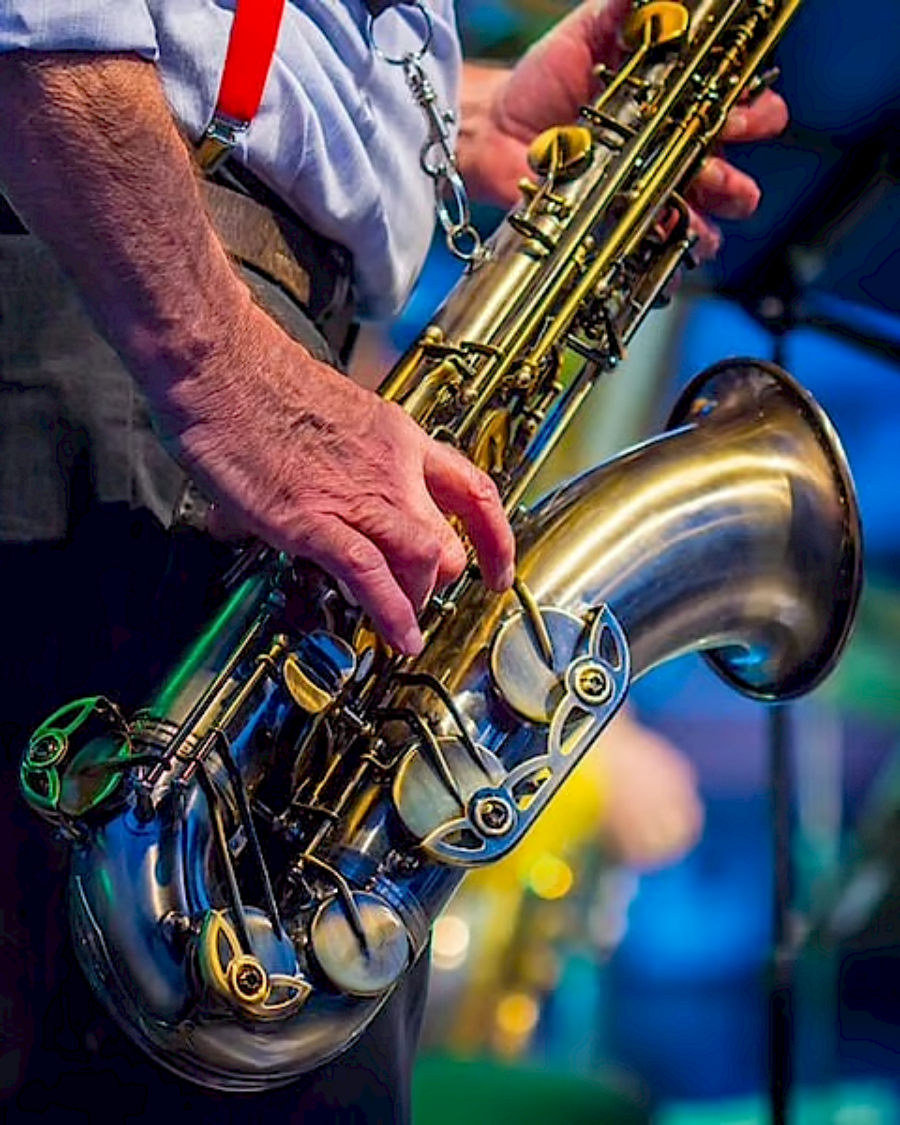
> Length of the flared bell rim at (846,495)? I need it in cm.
15.0 cm
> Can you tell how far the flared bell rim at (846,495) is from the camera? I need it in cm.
119.4 cm
